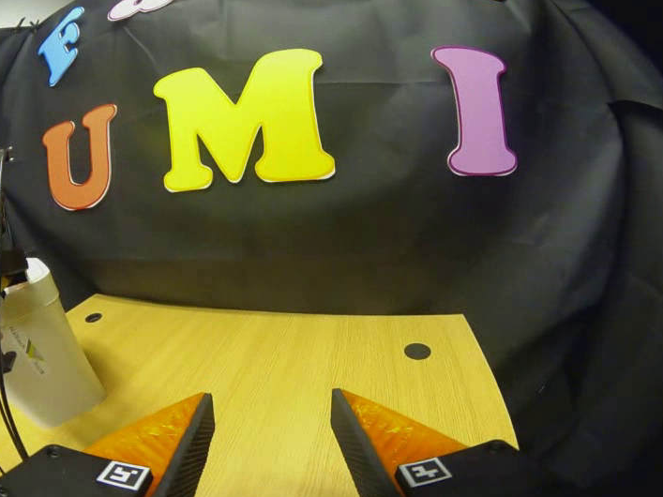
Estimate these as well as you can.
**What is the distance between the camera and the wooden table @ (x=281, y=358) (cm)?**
53.4 cm

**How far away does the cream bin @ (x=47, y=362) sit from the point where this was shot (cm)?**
25.6 cm

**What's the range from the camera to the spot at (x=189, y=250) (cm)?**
61.4 cm

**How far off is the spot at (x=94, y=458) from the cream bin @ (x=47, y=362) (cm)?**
40.7 cm

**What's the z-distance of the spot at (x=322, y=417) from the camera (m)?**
0.393 m

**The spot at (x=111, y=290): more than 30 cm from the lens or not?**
yes

